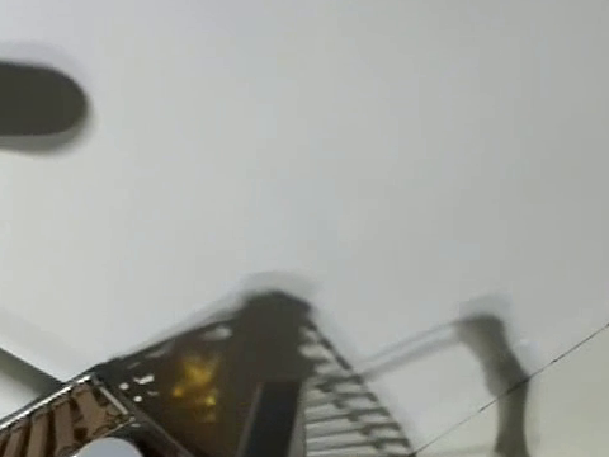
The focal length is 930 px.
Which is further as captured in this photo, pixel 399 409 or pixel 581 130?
pixel 399 409

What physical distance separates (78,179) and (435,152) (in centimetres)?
16.8

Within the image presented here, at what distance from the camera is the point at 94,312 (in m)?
0.49

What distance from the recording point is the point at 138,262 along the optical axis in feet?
1.55

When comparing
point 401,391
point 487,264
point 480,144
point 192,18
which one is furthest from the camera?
point 401,391

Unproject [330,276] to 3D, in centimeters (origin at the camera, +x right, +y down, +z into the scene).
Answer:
(1.4, 2.5, 49.2)

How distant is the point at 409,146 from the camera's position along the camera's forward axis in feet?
1.48

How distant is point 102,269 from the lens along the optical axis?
18.59 inches

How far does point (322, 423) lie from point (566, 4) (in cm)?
28.3

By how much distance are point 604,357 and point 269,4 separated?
296 mm

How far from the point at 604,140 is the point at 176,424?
0.29 metres

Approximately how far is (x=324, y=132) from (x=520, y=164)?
10.2 cm

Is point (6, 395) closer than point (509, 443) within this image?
Yes

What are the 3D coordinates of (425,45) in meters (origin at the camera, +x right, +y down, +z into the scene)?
(0.055, -0.081, 0.419)

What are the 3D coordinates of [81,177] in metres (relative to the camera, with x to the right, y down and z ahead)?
(-0.101, -0.023, 0.439)

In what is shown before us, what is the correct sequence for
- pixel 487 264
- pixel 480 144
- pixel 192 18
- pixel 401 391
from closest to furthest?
pixel 192 18, pixel 480 144, pixel 487 264, pixel 401 391

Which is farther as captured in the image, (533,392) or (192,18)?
(533,392)

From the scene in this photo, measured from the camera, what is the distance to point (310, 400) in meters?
0.55

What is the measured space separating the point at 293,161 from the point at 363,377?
156mm

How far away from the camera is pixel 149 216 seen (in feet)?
1.50

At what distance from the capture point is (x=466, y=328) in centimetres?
52.7

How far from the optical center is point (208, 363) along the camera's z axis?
51.9cm

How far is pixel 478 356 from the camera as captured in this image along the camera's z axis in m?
0.54
